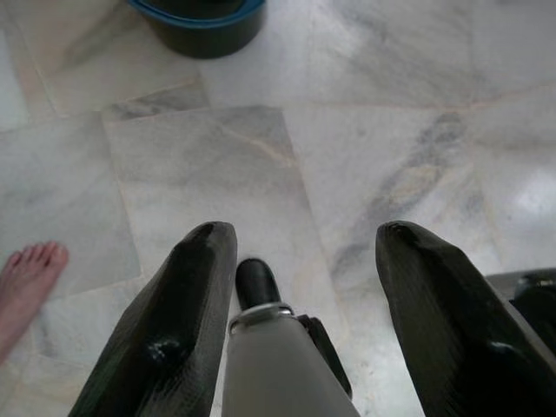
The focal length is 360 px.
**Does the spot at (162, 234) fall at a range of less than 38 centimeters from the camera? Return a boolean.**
False

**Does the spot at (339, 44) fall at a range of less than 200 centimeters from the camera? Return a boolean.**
True

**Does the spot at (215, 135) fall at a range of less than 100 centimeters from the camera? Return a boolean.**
True

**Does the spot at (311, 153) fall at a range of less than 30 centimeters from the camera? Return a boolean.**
False

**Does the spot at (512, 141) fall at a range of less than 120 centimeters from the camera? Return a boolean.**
True

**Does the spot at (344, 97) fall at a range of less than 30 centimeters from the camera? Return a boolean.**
False

